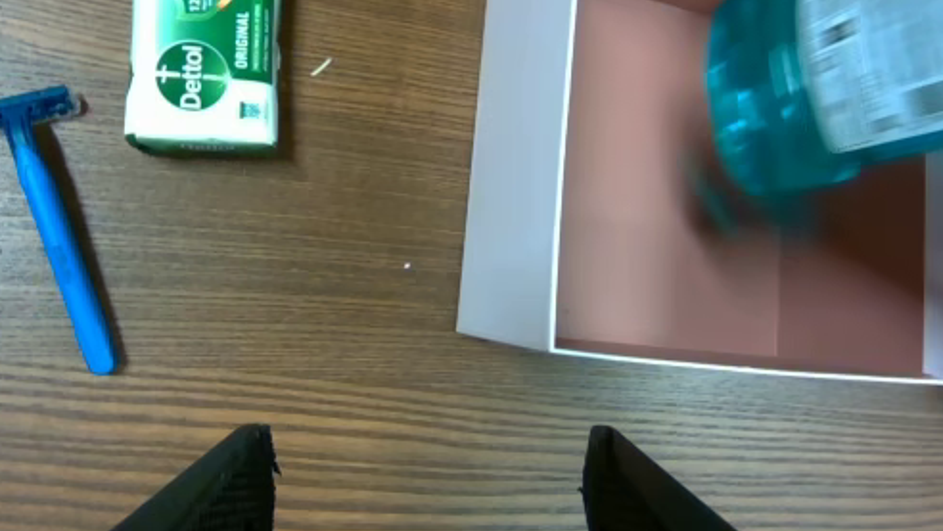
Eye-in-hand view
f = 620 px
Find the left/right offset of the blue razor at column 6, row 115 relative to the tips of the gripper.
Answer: It's 161 millimetres to the left.
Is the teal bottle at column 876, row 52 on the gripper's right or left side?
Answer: I'm going with right.
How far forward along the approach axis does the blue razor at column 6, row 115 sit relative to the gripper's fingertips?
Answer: Approximately 159 millimetres.
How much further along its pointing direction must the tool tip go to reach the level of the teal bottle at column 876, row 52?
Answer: The teal bottle at column 876, row 52: 117 millimetres.
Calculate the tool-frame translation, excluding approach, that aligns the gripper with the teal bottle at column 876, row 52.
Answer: It's 132 millimetres to the right and 41 millimetres up in the gripper's frame.
